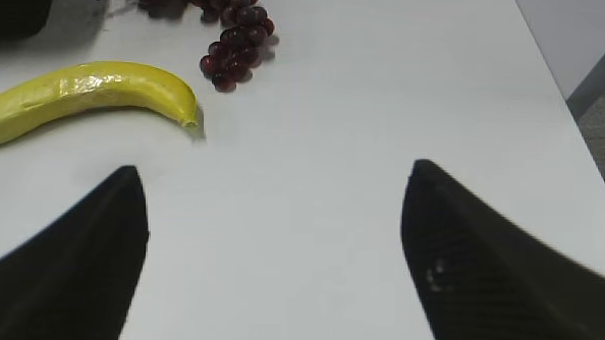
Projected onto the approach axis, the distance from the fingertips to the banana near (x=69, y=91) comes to 26.5 cm.
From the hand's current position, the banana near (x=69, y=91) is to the left.
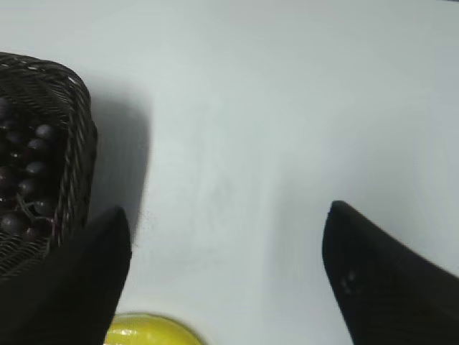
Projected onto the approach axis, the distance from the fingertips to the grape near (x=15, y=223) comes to 17.4 cm.
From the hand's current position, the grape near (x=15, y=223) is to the left.
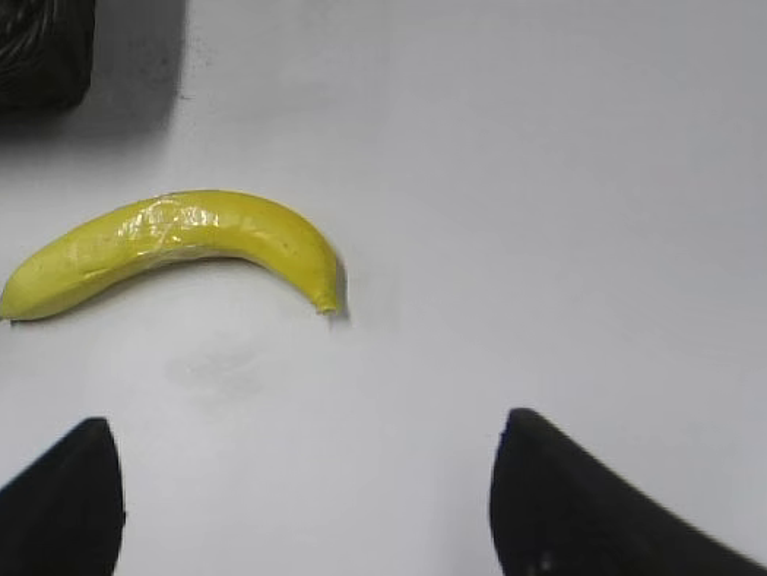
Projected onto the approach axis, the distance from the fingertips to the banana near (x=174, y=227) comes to 25.7 cm.
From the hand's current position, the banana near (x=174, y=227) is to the left.
